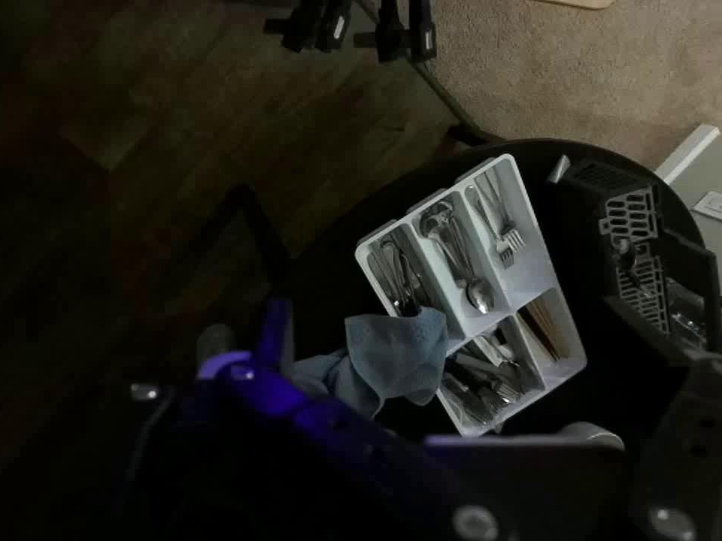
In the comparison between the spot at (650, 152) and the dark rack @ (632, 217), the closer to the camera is the dark rack @ (632, 217).
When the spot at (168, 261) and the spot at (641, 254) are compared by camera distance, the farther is the spot at (168, 261).
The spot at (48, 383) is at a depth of 1.35 metres.
